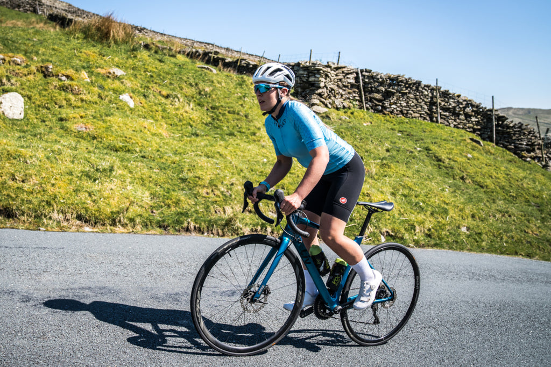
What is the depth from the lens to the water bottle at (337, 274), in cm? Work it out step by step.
Opposite edges: (343, 259), (330, 294)
Real size across the view ≈ 31.2 cm
Size in pixels = √((343 - 330)² + (294 - 259)²) = 37 px
Focal length ≈ 390 px
Depth = focal length × real size / size in pixels = 390 × 31.2 / 37 = 328.9 cm
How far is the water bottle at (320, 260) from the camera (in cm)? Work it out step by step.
Opposite edges: (311, 245), (327, 273)
Real size across the view ≈ 26.6 cm
Size in pixels = √((327 - 311)² + (273 - 245)²) = 32 px
Depth = focal length × real size / size in pixels = 390 × 26.6 / 32 = 324.2 cm
